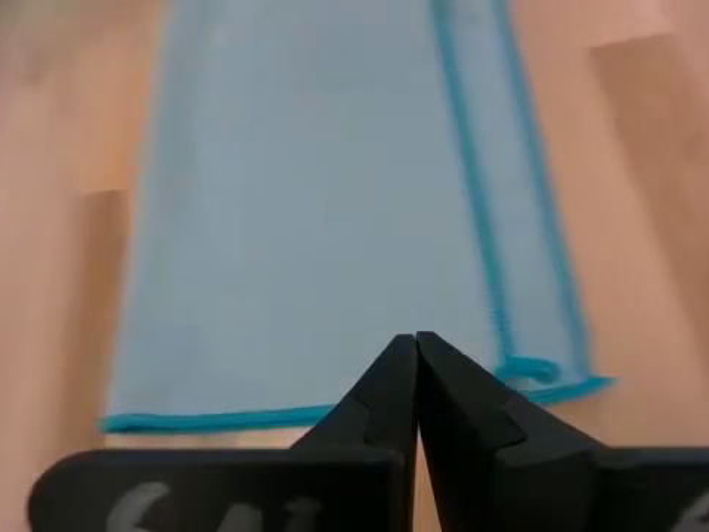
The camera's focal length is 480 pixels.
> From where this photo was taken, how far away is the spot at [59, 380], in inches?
approx. 9.3 in
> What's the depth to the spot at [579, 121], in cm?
approx. 23.9 cm
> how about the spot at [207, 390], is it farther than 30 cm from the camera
no
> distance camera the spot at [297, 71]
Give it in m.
approx. 0.285 m
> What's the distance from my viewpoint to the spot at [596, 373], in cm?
approx. 19.4 cm
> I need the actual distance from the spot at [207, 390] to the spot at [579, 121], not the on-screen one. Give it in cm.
approx. 22.4 cm
